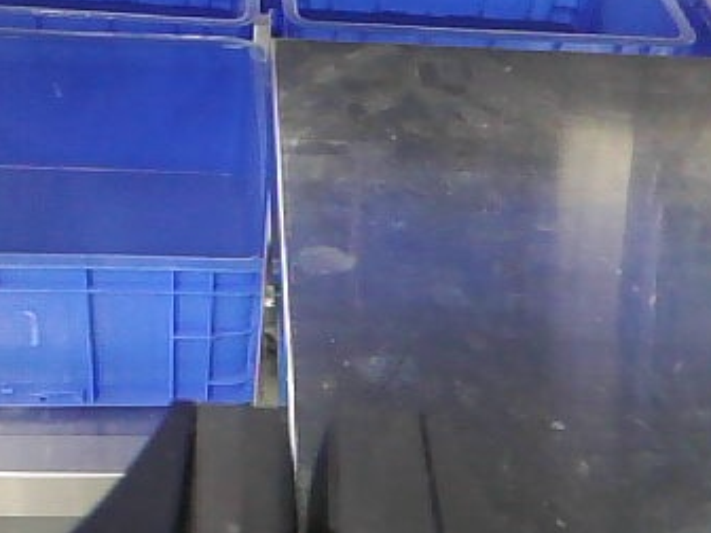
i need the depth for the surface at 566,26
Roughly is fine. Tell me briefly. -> Measured from the camera, the surface at 566,26 is 1.28 m away.
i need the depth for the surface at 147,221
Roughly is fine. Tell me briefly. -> Measured from the camera, the surface at 147,221 is 1.06 m away.
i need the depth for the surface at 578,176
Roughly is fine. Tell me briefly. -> Measured from the camera, the surface at 578,176 is 0.49 m away.
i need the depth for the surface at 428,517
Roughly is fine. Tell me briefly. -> Measured from the camera, the surface at 428,517 is 0.10 m away.
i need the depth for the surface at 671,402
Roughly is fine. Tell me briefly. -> Measured from the camera, the surface at 671,402 is 0.39 m away.
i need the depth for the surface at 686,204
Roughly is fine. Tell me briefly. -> Measured from the camera, the surface at 686,204 is 0.49 m away.
